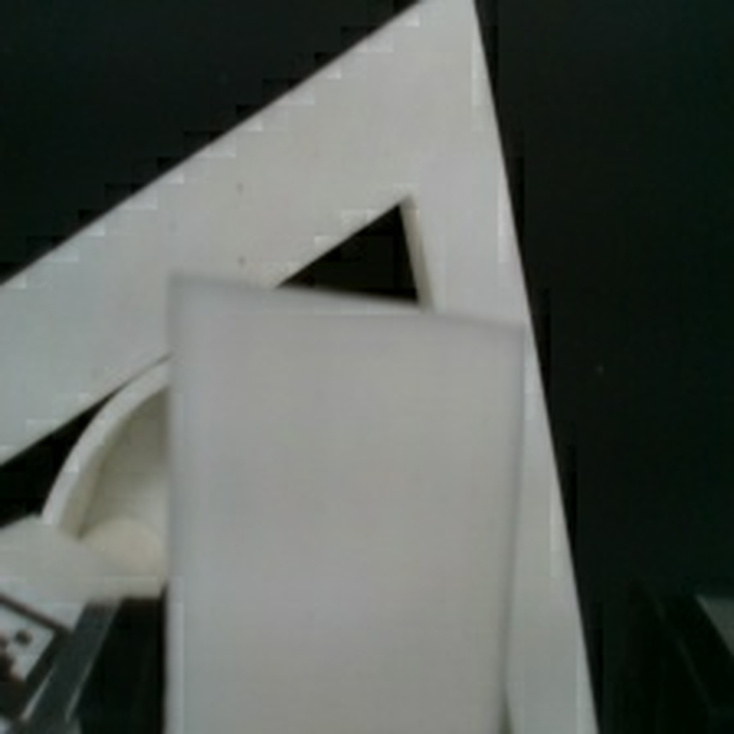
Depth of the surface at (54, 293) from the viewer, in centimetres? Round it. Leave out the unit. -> 11
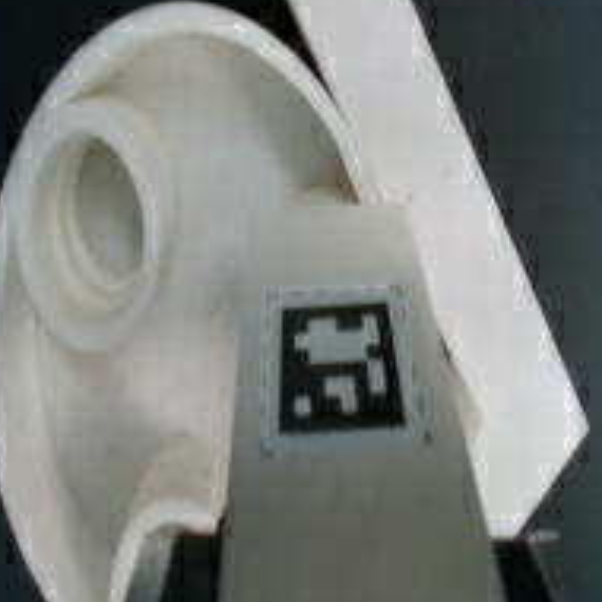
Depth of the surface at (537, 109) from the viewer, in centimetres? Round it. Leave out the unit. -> 14
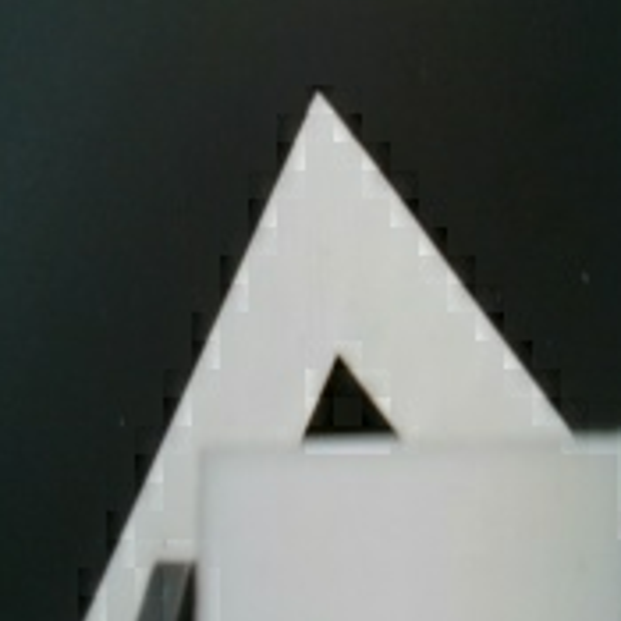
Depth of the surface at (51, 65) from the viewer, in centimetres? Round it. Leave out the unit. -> 13
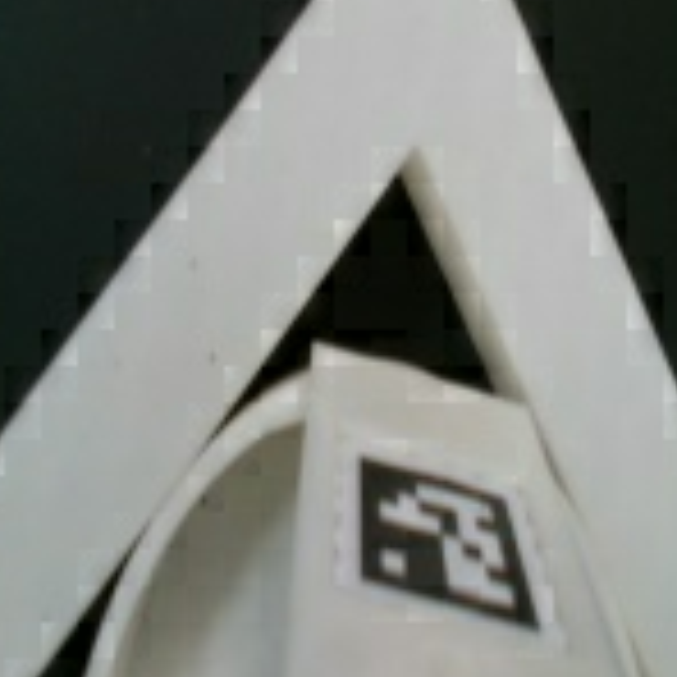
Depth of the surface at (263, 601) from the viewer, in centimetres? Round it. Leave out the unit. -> 14
